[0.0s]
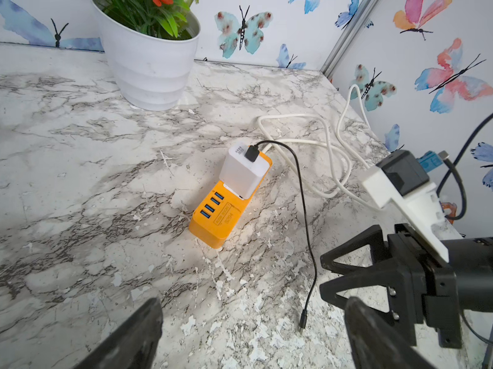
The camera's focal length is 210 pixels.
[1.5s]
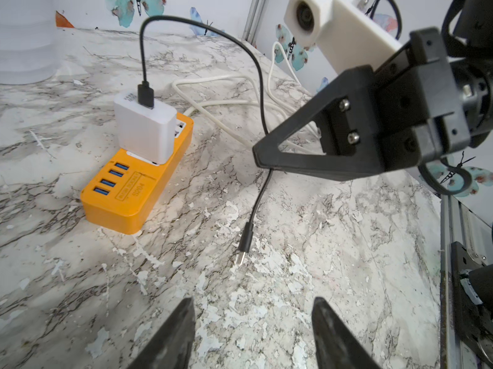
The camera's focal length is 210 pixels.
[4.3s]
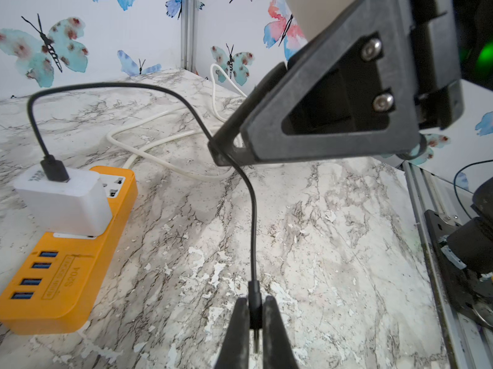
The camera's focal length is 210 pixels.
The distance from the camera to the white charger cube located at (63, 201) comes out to 6.4 inches.
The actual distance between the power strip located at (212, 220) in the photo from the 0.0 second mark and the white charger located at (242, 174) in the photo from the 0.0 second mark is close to 2.5 inches.
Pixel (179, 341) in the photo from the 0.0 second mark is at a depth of 7.9 inches.
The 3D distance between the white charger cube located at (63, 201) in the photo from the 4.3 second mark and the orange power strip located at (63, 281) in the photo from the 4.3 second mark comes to 2.3 inches.
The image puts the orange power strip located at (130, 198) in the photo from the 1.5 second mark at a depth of 7.4 inches.
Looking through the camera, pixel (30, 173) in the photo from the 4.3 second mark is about 6.5 inches away.
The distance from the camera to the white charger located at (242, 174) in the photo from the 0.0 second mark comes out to 9.9 inches.
